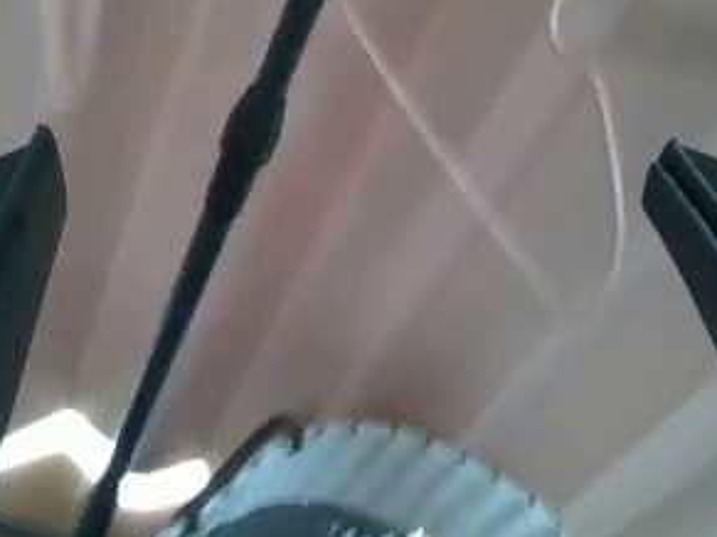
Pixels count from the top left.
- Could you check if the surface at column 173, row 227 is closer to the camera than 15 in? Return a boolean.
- False
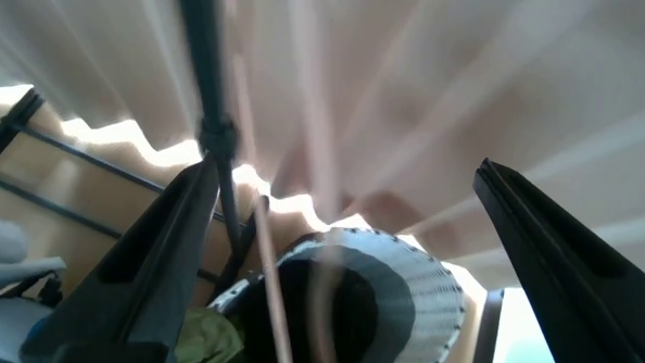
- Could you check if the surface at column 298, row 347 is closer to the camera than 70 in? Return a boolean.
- True
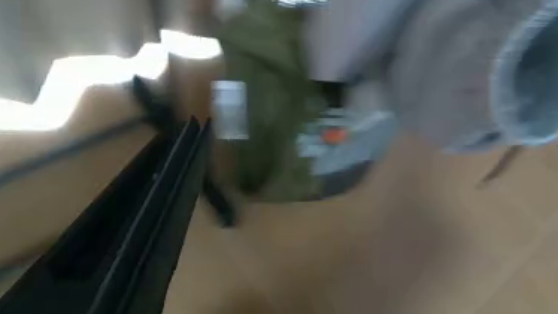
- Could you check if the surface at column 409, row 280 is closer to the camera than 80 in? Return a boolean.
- True
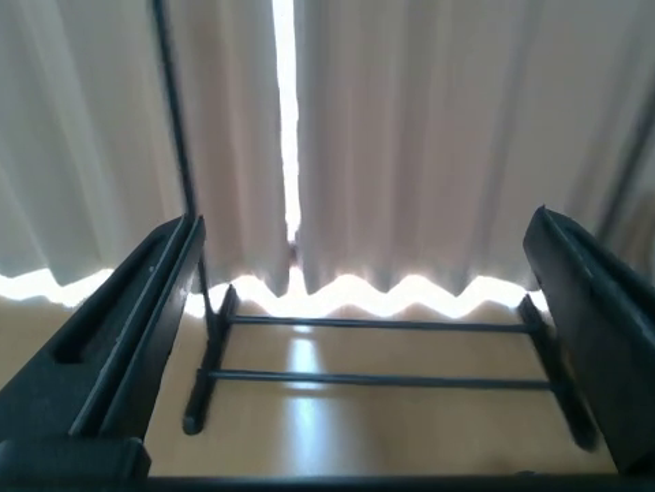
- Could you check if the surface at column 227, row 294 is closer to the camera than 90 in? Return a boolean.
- True
